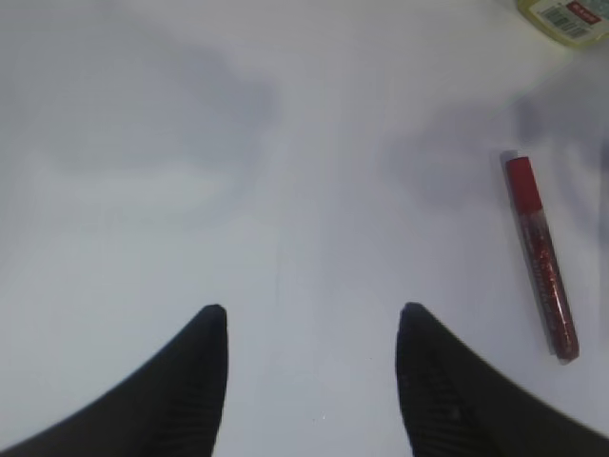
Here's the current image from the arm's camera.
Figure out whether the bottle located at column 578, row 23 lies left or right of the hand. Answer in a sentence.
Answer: From the hand's current position, the bottle located at column 578, row 23 is to the right.
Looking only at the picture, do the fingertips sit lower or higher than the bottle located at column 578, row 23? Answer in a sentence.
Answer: The fingertips are lower in the picture.
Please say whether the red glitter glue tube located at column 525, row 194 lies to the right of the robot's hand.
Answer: Yes.
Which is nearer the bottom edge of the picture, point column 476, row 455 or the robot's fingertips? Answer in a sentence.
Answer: Point column 476, row 455 is closer to the bottom edge than the robot's fingertips.
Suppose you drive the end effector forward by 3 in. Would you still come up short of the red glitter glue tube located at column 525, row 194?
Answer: Yes.
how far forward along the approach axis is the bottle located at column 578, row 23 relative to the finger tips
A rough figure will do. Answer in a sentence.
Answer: The approach depth from the fingertips to the bottle located at column 578, row 23 is about 0.18 m.
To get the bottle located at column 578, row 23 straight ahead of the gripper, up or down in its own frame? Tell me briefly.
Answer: Move up.
